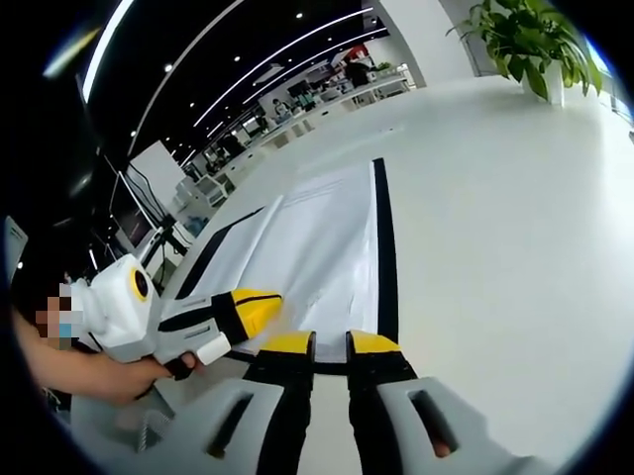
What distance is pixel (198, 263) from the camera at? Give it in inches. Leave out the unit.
17.8
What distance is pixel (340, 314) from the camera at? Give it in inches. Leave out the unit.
6.1
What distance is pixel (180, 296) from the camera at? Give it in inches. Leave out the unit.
15.0
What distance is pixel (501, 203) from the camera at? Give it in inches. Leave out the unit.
5.7
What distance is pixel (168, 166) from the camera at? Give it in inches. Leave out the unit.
135.3
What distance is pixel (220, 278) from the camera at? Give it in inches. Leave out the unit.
12.4
